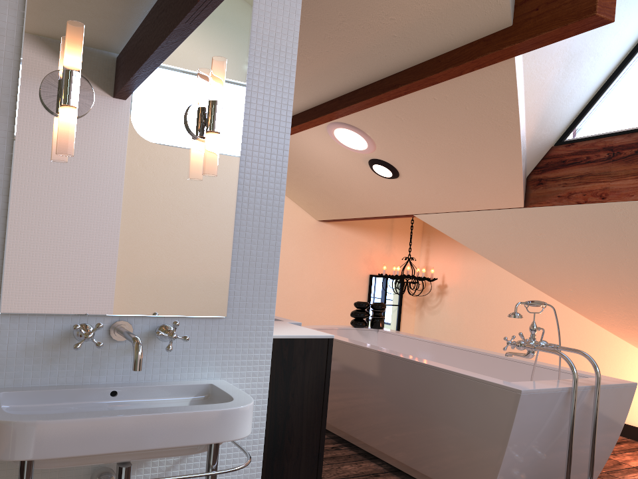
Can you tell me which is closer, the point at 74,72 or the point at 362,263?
the point at 74,72

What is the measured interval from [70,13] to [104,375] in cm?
97

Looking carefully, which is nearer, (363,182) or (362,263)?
(363,182)

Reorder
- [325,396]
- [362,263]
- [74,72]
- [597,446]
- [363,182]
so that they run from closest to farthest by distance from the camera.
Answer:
[74,72]
[325,396]
[597,446]
[363,182]
[362,263]

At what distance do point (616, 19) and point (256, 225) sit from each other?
225 centimetres

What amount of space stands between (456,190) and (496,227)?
370 millimetres

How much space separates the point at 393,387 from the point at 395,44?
1.77m

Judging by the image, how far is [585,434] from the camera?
8.95 ft

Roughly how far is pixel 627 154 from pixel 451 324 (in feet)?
10.5

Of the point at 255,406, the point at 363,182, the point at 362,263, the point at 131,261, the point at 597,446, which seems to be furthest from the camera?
the point at 362,263

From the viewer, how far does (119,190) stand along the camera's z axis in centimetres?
161

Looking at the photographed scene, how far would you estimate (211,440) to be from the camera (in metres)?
1.41

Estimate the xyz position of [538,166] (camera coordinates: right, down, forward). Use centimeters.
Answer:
(133, -44, 360)

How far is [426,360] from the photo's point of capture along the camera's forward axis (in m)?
3.05

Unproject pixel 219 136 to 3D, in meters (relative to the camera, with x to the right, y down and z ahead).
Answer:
(-0.28, -0.29, 1.67)

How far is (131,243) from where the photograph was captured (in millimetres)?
1617

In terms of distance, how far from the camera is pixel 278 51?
1.88 meters

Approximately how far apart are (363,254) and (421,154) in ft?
8.37

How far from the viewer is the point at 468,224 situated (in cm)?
414

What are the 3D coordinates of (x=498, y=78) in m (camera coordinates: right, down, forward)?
(0.83, -0.74, 2.75)

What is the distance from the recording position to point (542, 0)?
7.54ft

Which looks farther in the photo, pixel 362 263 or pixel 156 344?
pixel 362 263

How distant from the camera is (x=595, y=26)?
7.15ft
